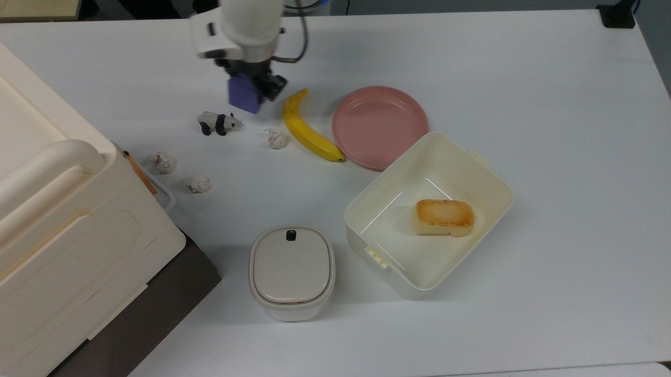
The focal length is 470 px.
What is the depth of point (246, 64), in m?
0.739
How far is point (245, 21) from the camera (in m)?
0.623
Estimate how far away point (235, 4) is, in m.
0.600
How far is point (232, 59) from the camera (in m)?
0.749
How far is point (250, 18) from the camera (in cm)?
61.6
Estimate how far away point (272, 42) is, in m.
0.691
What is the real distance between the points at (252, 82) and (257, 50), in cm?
13.7
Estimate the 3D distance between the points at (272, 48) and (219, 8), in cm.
9.6
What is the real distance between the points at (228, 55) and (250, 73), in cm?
6.5
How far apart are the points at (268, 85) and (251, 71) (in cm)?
9.6
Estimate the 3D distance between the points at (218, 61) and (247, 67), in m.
0.117
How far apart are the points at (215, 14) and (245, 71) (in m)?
0.101
